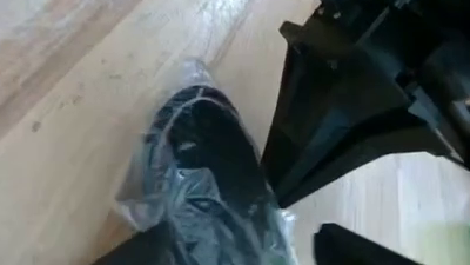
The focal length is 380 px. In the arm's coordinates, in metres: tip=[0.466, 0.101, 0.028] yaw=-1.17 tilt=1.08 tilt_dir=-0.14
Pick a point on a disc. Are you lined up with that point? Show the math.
Disc: pixel (219, 233)
Going straight down, the gripper lands at: (222, 241)
Offset right in the picture ≈ -0.001 m
Offset up in the picture ≈ 0.003 m
Picture right, in the arm's axes = (cos(yaw), sin(yaw)) = (cos(-1.17), sin(-1.17)) = (0.390, -0.921)
Picture up, in the arm's axes = (-sin(yaw), cos(yaw)) = (0.921, 0.390)
Move = offset right · picture right + offset up · picture up = -0.001 · (0.390, -0.921) + 0.003 · (0.921, 0.390) = (0.002, 0.002) m
New position = tip + move = (0.466, 0.101) + (0.002, 0.002) = (0.468, 0.103) m
Length of the move = √(0.002² + 0.002²) = 0.003 m
Lined up (within 0.02 m)? 0.003 < 0.02, so yes
